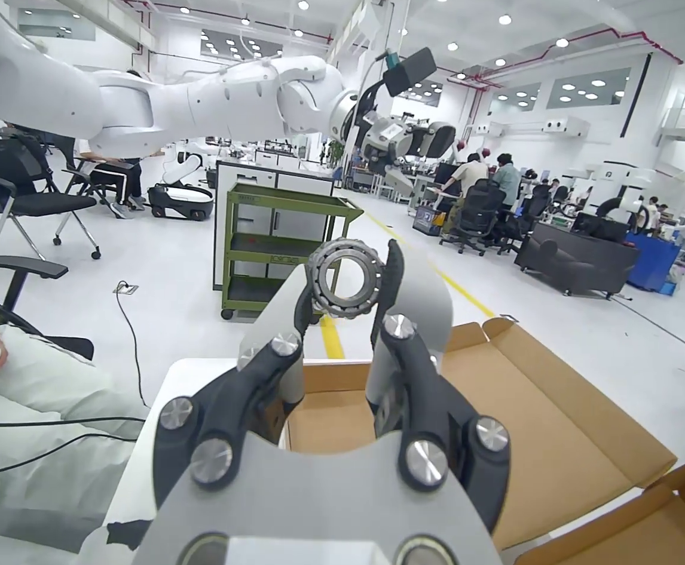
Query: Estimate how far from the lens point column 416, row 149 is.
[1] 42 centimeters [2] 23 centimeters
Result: 1
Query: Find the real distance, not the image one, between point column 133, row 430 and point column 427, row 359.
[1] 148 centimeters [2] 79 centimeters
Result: 2
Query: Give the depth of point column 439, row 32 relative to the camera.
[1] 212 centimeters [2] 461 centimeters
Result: 2
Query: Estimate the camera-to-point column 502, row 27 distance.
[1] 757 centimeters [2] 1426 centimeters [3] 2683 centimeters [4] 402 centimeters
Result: 4
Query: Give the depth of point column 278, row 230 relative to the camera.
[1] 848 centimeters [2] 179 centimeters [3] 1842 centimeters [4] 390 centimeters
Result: 2
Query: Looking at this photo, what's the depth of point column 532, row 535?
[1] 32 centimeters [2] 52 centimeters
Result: 1
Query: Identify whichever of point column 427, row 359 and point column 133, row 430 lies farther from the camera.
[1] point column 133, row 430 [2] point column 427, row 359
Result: 1
